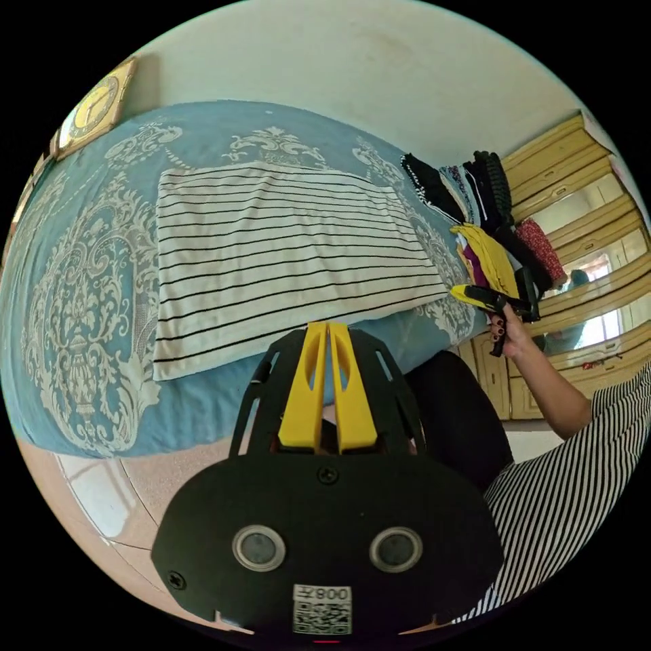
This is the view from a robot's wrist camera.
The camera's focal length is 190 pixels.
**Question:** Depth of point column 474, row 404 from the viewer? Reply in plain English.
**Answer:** Point column 474, row 404 is at a depth of 38.7 cm.

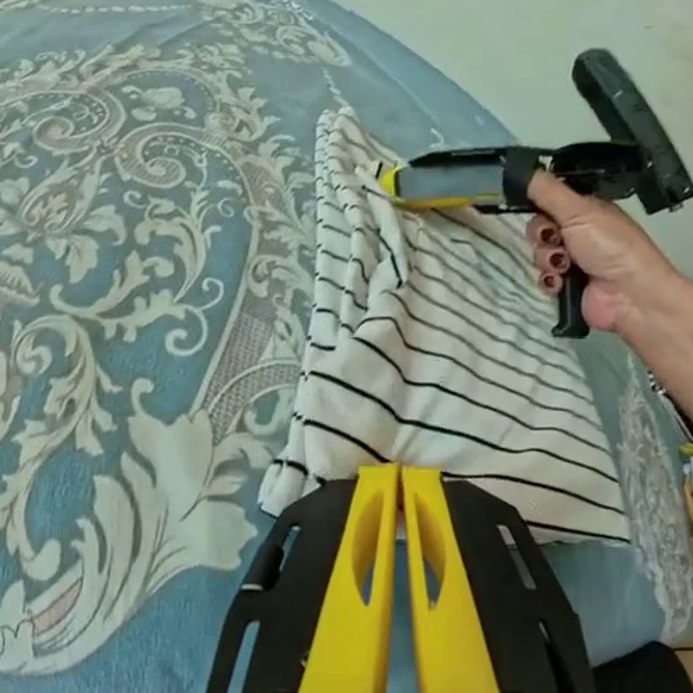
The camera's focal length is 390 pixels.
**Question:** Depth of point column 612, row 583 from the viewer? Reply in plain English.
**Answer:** Point column 612, row 583 is at a depth of 33.8 cm.

